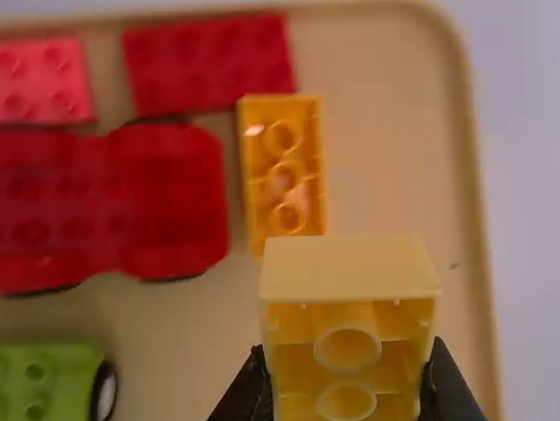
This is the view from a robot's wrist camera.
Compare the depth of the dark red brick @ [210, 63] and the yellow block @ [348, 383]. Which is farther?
The dark red brick

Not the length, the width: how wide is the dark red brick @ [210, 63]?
3.8 cm

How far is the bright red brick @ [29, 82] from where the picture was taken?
14.9 cm

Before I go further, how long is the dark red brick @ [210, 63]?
6.3 cm

